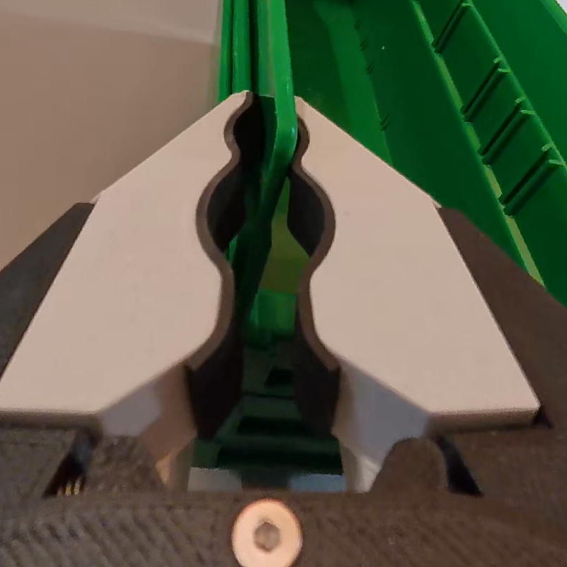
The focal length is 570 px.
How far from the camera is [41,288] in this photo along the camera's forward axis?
8.1 centimetres

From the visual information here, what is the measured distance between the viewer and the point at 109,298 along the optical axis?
8.0 centimetres

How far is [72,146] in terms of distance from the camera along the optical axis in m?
0.289

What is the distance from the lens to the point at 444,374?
7.3 centimetres

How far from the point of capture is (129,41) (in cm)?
34.9

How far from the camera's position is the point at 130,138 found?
0.304 meters

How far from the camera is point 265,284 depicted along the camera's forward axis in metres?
0.208

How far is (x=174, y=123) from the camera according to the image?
320 millimetres

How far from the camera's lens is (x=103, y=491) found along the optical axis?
0.207ft

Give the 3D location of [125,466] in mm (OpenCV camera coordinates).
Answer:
(-16, 17, 64)
